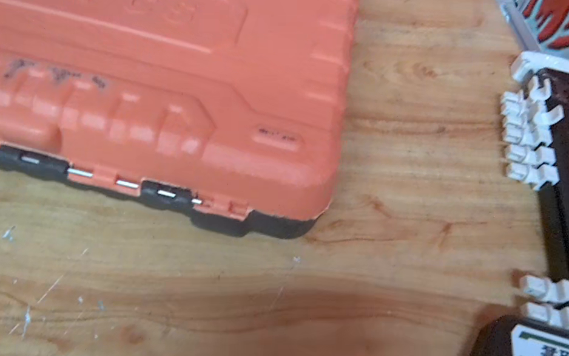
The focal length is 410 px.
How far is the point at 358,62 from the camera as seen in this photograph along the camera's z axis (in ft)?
1.01

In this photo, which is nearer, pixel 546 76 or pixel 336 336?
pixel 336 336

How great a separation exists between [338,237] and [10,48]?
0.18 meters

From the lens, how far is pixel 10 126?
0.17 m

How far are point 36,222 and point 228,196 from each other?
0.10 m

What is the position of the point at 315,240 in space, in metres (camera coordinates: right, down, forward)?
(0.016, 0.031, 0.216)

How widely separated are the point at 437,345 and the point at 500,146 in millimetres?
144

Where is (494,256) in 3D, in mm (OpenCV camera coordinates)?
(114, 40, 226)

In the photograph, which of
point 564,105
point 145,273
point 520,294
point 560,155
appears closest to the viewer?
point 145,273

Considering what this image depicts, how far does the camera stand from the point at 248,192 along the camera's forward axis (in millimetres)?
177

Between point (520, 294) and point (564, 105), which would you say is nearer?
point (520, 294)

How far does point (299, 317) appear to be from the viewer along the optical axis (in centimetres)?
19.2

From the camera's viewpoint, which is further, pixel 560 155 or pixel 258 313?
pixel 560 155

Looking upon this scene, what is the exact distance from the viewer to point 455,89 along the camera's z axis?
30.5cm

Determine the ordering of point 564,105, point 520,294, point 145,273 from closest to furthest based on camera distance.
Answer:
1. point 145,273
2. point 520,294
3. point 564,105

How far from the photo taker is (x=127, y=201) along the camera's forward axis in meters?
0.21

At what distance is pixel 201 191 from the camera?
18.1 centimetres

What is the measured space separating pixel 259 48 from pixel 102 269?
0.13 metres

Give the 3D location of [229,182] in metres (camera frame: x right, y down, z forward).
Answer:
(-0.024, 0.002, 0.175)

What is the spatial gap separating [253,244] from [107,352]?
3.21 inches

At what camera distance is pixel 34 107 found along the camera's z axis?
167 mm

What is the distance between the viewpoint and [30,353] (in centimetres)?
16.5

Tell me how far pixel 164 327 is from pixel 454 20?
0.33m
